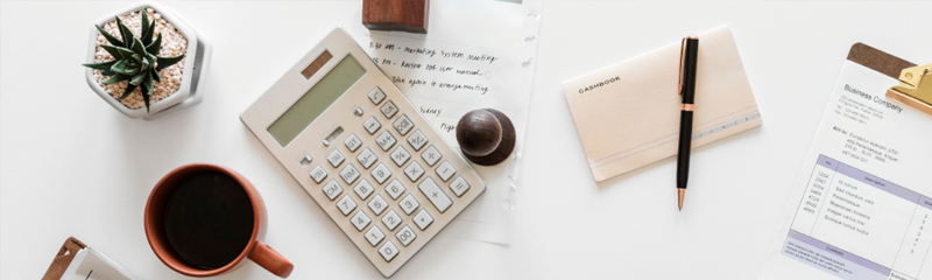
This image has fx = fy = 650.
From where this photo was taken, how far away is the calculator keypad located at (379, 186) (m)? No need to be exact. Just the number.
0.53
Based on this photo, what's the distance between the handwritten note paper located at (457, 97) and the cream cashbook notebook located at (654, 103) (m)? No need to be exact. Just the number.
0.16
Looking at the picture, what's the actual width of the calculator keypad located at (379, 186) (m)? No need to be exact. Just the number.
0.11
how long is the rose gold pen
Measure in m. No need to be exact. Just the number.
0.14
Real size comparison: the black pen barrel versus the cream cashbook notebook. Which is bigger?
cream cashbook notebook
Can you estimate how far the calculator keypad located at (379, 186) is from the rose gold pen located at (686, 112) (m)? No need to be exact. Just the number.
0.25
